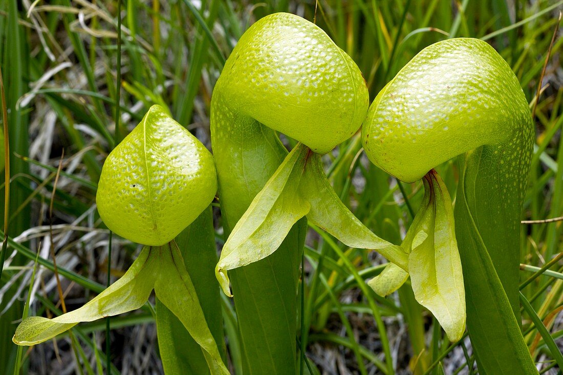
Compute the depth of the glossy green dome near (444, 108) in camera coordinates. Use cm. A rough figure will do.
=> 28 centimetres
What's the 3D distance the small pitcher plant hood near (155, 180) to the pitcher plant tube near (275, 179) (cm)? A rough figure will do.
=> 4 centimetres
The small pitcher plant hood near (155, 180) is how far from the camera (cm)? A rough figure will do.
=> 30 centimetres
From the camera, how far is the pitcher plant tube near (275, 179) (cm)? A rough figure will do.
=> 30 centimetres
What's the depth of the spot at (434, 292) in this frame (cm)? A rough figure will do.
=> 30 centimetres
Tell me the distance between the camera and the spot at (281, 55). Use cm. A rough figure will do.
=> 29 centimetres
